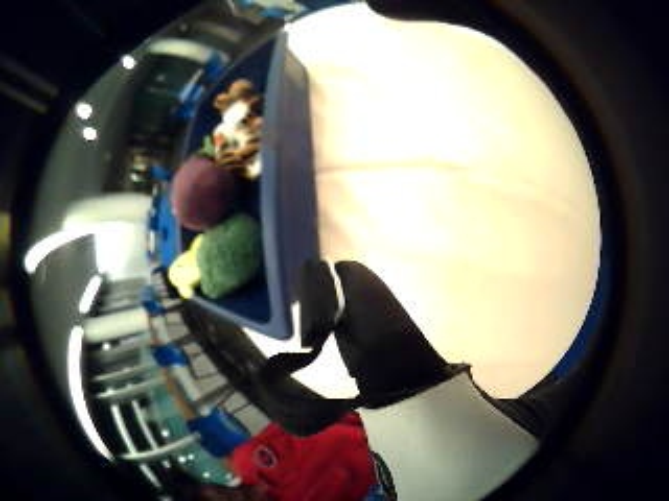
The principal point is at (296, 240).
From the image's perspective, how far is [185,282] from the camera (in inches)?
7.17

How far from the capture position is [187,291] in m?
0.18
